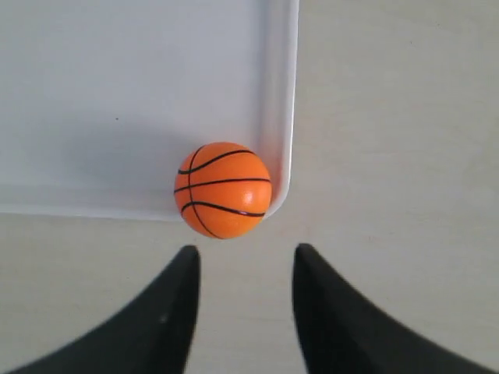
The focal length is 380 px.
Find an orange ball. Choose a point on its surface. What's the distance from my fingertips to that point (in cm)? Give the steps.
Where the fingertips would meet: pixel (246, 272), depth ≈ 12.0 cm
Orange ball: pixel (222, 181), depth ≈ 21.2 cm
Ahead = object depth − fingertip depth = 21.2 − 12.0 = 9.2 cm
Right of the fingertips ≈ -1.4 cm
Down from the fingertips ≈ -2.6 cm
Distance = √(ahead² + right² + down²) = √(9.2² + (-1.4)² + (-2.6)²) = 9.7 cm
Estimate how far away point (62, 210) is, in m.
0.282
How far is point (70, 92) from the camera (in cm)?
26.7
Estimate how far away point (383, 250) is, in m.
0.272
